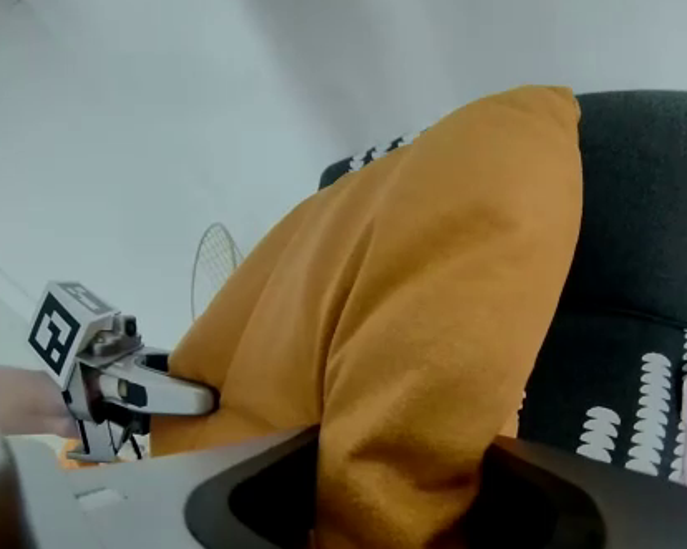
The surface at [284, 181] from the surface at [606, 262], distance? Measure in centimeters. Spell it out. eighty-five centimetres
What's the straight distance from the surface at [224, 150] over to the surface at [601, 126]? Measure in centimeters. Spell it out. one hundred centimetres
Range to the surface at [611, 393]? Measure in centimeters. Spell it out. twenty centimetres
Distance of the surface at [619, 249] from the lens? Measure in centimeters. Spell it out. twenty-two centimetres
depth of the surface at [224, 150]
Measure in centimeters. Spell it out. eighty-four centimetres
